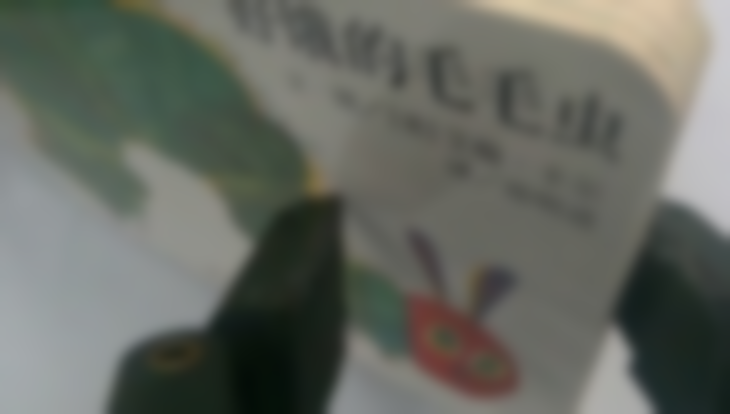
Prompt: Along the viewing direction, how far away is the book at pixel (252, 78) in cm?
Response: 8.6 centimetres

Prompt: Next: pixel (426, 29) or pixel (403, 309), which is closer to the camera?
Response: Pixel (426, 29)

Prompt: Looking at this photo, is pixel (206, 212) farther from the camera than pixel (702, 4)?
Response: No

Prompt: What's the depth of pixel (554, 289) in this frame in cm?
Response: 8.3 centimetres

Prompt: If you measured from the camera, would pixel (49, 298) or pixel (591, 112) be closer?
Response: Pixel (591, 112)

